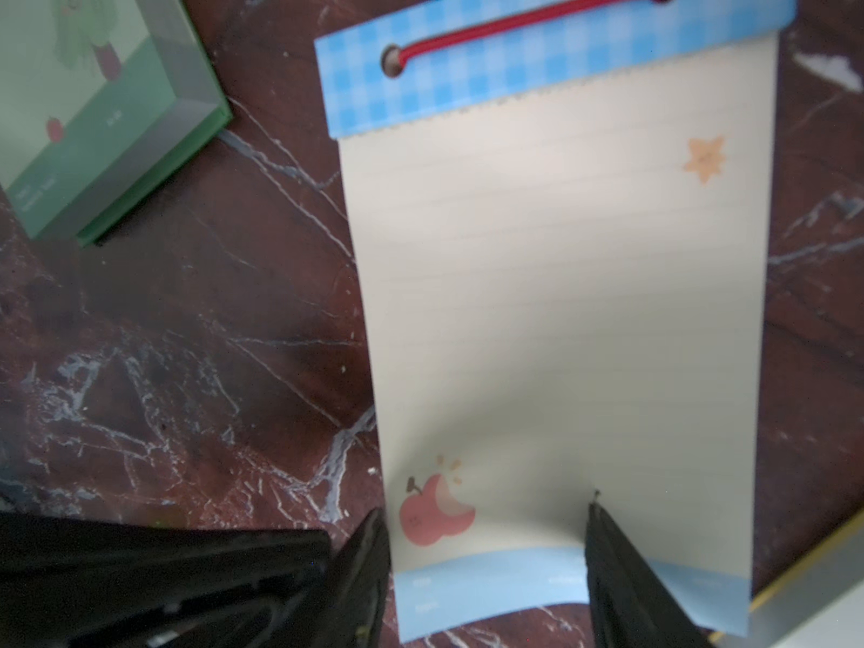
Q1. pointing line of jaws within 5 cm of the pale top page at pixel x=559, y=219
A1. no

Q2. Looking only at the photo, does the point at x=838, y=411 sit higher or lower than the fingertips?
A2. higher

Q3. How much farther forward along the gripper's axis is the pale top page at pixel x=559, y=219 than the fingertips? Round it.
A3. about 0.02 m

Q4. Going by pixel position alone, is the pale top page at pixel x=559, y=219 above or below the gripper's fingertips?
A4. above

